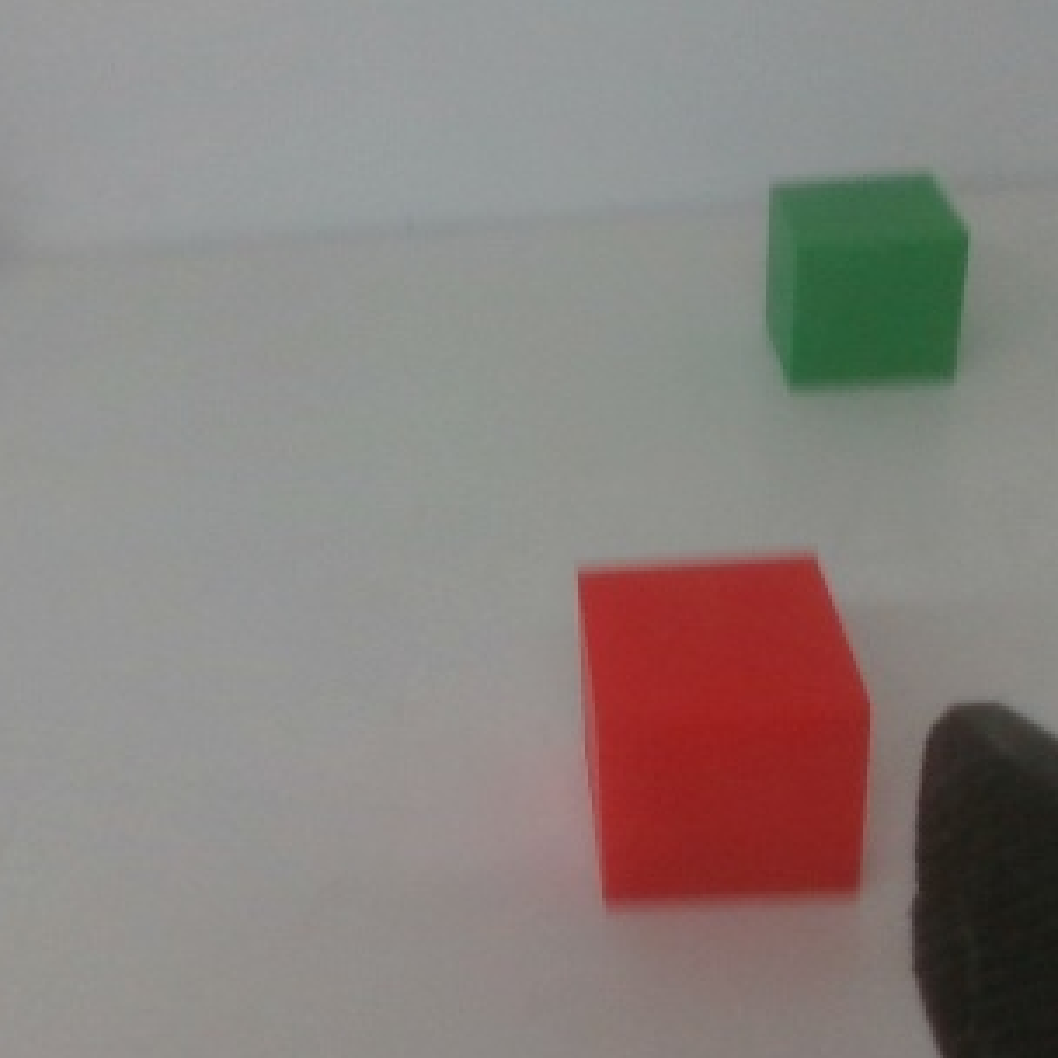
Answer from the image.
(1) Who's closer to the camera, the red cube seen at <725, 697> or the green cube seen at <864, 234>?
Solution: The red cube
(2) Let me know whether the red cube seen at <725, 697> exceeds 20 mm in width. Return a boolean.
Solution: True
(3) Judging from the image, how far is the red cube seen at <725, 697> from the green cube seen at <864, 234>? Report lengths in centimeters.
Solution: 22.7 cm
